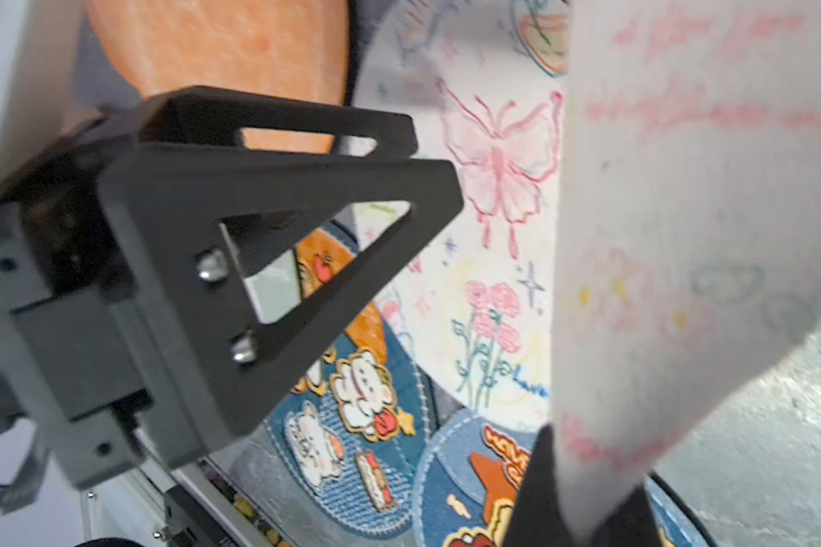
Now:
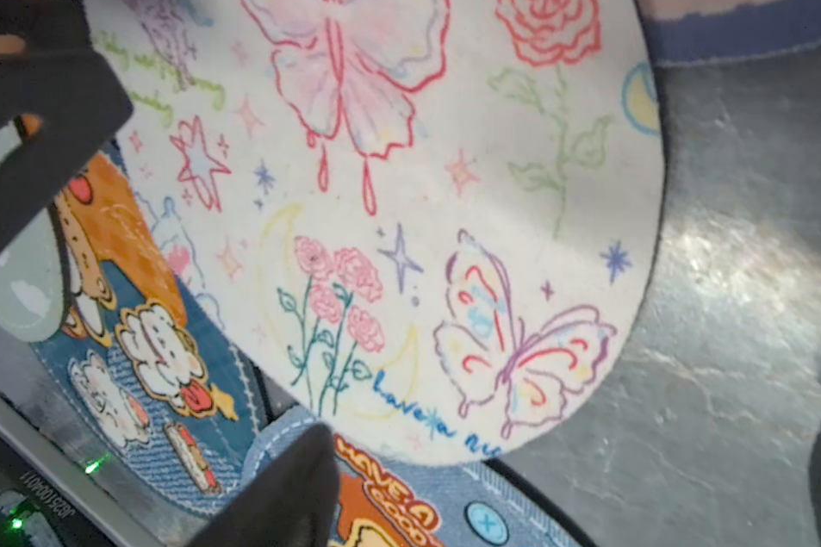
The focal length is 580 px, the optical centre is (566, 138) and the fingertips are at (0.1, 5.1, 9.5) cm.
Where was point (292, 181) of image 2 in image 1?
[467, 245]
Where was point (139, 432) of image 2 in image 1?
[333, 467]
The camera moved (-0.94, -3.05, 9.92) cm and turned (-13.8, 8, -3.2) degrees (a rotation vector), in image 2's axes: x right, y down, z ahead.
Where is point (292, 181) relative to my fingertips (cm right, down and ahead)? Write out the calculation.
In image 1: (467, 245)
Lens distortion: small
Corrected for the turn = (467, 245) rotated by (13.8, -8, 3.2) degrees = (381, 97)
Shift in x = 381 - 292 = 89 px
Pixels from centre = 381 - 566 = -185 px
Depth = (focal length * move right - pixels from centre * move ahead) / shift = (580 * (-0.94) - (-185) * 9.92) / 89 = (-545.2 - (-1835.2)) / 89 = 1290 / 89 = 14.5 cm
Right of the camera = (x - centre x) * depth / focal length = (292 - 566) * 14.5 / 580 = -6.8 cm
Down from the camera = (y - centre y) * depth / focal length = (181 - 138) * 14.5 / 580 = 1.1 cm
From the fingertips = (right, down, depth) - fingertips = (-6.8, 1.1, 14.5) - (0.1, 5.1, 9.5) = (-6.9, -4.0, 5.0) cm
Between the fingers? no
